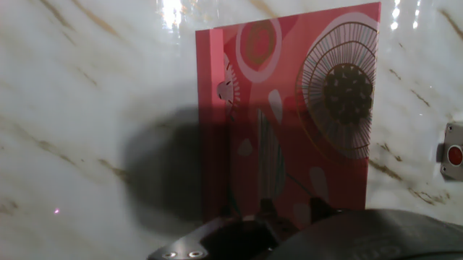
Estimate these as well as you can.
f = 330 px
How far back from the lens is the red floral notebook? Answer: approximately 11.5 in
